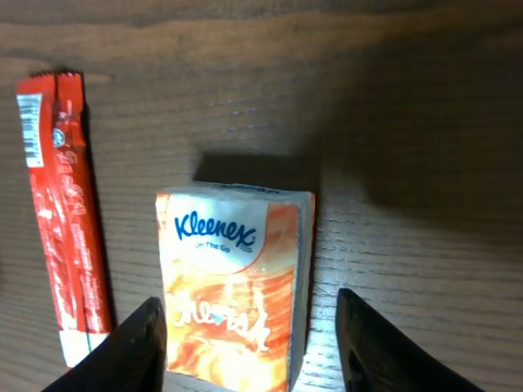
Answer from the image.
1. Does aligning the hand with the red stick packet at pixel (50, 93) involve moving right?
Nope.
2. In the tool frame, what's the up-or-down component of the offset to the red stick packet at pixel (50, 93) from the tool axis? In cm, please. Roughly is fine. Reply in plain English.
In the wrist camera image, the vertical offset of the red stick packet at pixel (50, 93) from the gripper's pointing line is 5 centimetres up.
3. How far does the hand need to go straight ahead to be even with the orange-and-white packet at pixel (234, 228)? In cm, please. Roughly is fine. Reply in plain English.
The fingertips would come level with the orange-and-white packet at pixel (234, 228) after a forward move of 2 centimetres.
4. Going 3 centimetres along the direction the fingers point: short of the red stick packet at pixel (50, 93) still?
Yep.
